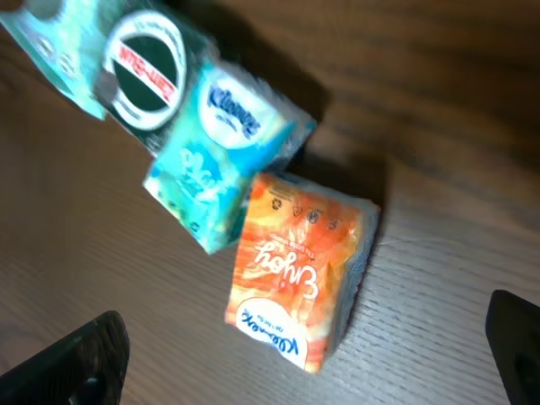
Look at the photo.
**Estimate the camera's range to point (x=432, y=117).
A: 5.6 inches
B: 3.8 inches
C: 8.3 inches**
A: 5.6 inches

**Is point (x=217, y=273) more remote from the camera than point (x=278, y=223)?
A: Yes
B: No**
A: Yes

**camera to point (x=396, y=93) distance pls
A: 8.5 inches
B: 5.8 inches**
B: 5.8 inches

